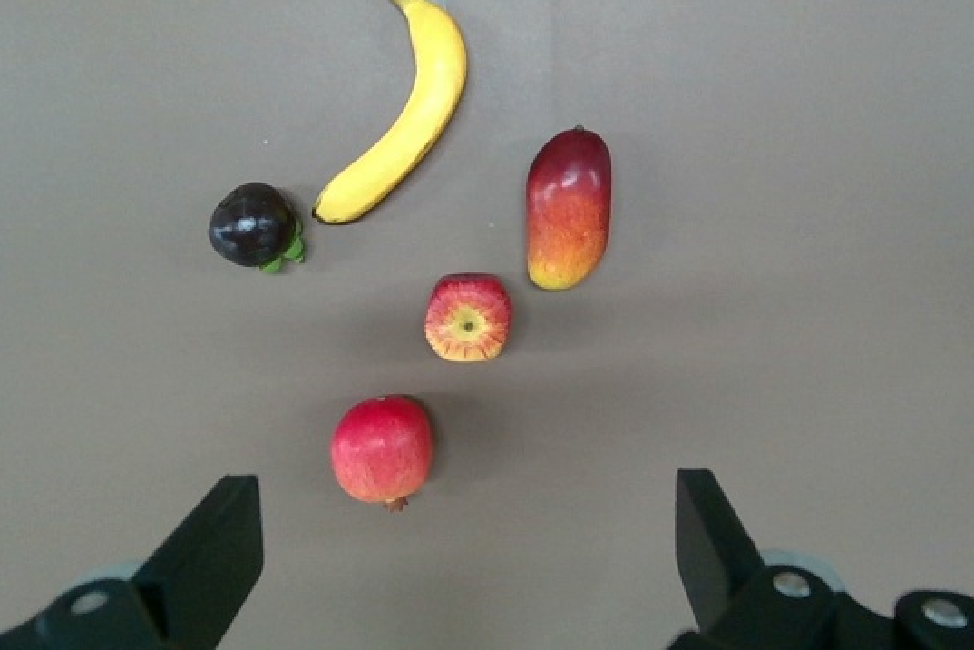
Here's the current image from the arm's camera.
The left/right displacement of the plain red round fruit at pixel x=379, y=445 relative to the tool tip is 3.6 in left.
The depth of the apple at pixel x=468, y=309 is 19.9 in.
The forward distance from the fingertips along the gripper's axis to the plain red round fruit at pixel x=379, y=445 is 13.3 in.
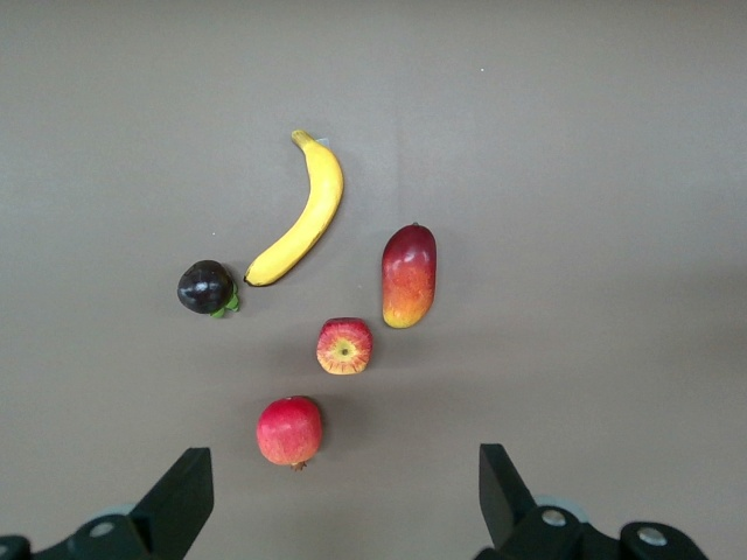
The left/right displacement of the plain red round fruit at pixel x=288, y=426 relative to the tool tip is 3.6 in left.
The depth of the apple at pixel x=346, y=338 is 19.9 in.
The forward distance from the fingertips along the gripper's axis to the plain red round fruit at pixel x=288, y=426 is 13.4 in.
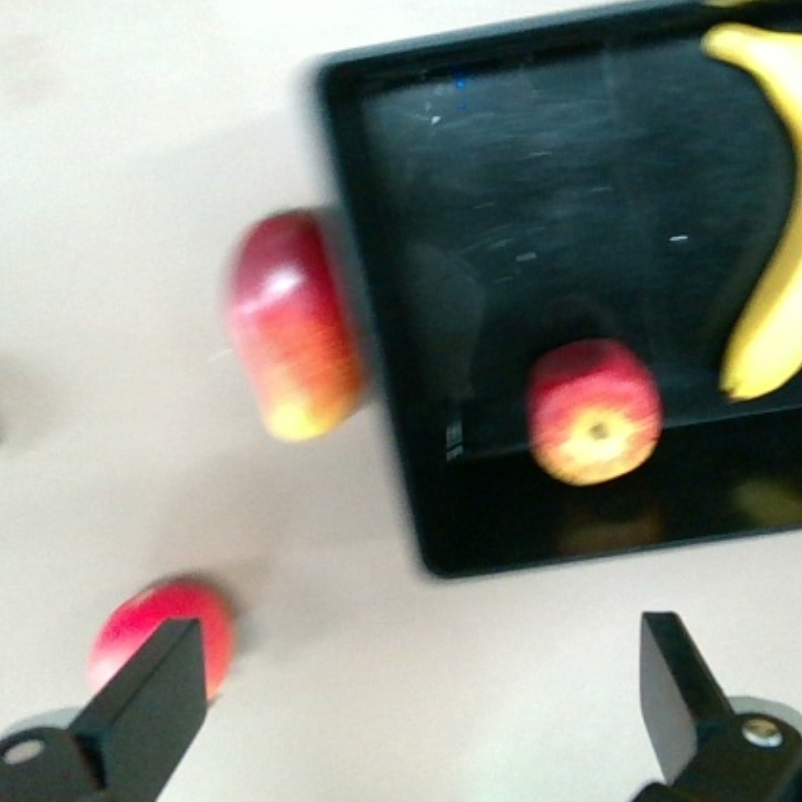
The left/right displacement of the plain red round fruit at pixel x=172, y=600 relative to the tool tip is 6.8 in left.
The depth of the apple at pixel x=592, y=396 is 14.6 in.
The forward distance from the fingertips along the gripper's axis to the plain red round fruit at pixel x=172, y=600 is 10.7 in.
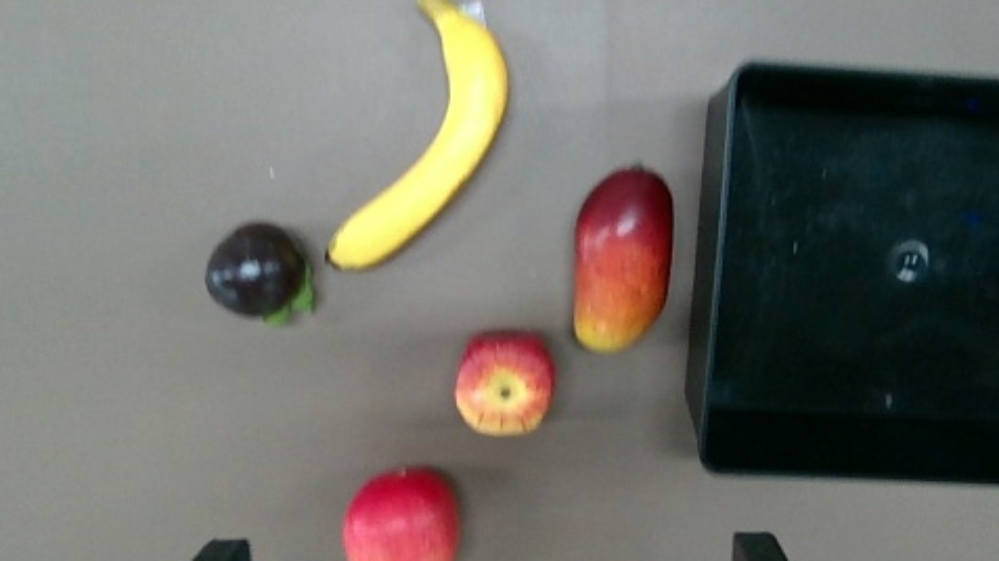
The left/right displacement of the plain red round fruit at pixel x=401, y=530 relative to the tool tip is 3.3 in left.
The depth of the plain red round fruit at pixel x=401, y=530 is 20.2 in.
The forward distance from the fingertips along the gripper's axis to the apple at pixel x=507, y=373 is 13.3 in.
